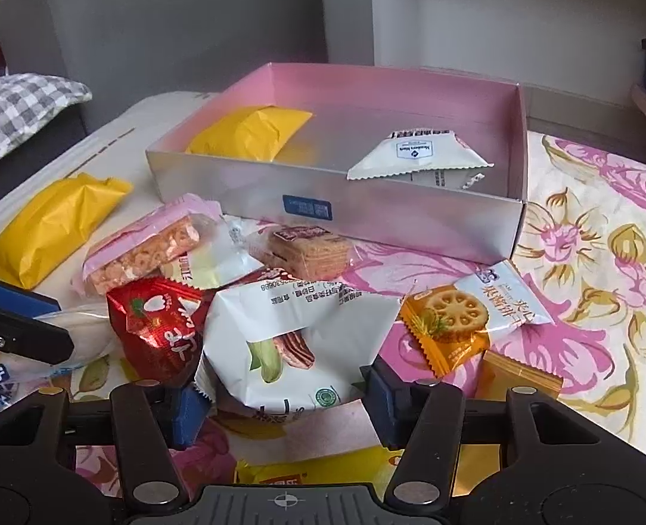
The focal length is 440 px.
**Question:** What depth would a depth sensor at the camera report for the white bag seen at x=286, y=338, in inches?
**Answer:** 5 inches from the camera.

**Question:** What is the depth value of the surface at x=561, y=30, in inches?
**Answer:** 36 inches, roughly.

**Question:** camera to the surface at x=622, y=20 distance pls
[inches]
**Answer:** Its depth is about 32 inches.

